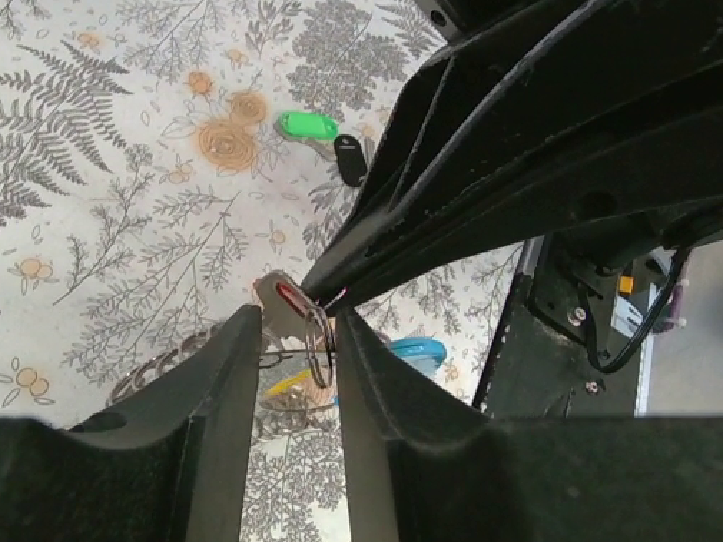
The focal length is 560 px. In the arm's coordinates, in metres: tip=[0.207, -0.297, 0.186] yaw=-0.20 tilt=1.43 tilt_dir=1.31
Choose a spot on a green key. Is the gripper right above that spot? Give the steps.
Green key: at (299, 125)
Going straight down, the gripper lands at: (176, 444)
Error right in the picture ≈ 0.062 m
Error up in the picture ≈ 0.232 m
Picture right, in the arm's axes = (cos(yaw), sin(yaw)) = (cos(-0.20), sin(-0.20)) = (0.980, -0.199)
Picture up, in the arm's axes = (-sin(yaw), cos(yaw)) = (0.199, 0.980)
Move = error right × picture right + error up × picture up = 0.062 × (0.980, -0.199) + 0.232 × (0.199, 0.980) = (0.107, 0.215) m
Goal = tip + move = (0.207, -0.297) + (0.107, 0.215) = (0.314, -0.082) m
Distance to move = √(0.107² + 0.215²) = 0.240 m
Lined up (within 0.02 m)? 0.240 ≥ 0.02, so no
